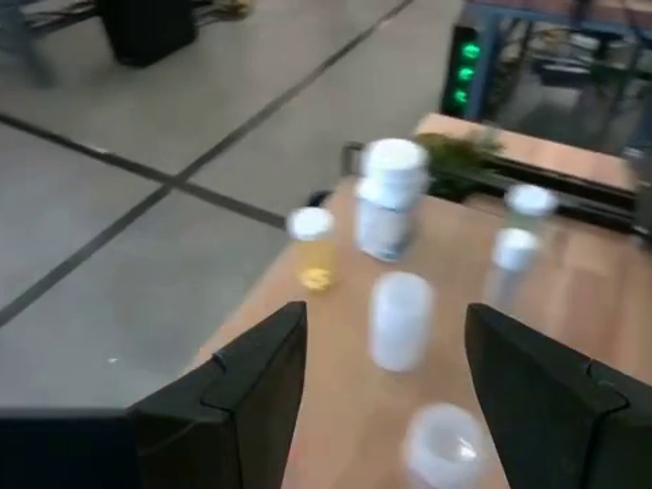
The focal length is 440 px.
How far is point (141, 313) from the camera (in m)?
1.483
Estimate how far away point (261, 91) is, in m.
2.673
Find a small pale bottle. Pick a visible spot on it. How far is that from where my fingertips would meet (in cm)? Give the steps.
Where the fingertips would meet: pixel (395, 325), depth ≈ 11.0 cm
Small pale bottle: pixel (311, 219), depth ≈ 28.8 cm
Forward = object depth - fingertip depth = 28.8 - 11.0 = 17.8 cm
Right of the fingertips ≈ -3.8 cm
Down from the fingertips ≈ -3.8 cm
Total distance = sqrt(forward^2 + right^2 + down^2) = sqrt(17.8^2 + (-3.8)^2 + (-3.8)^2) = 18.6 cm
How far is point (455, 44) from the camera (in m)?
1.945
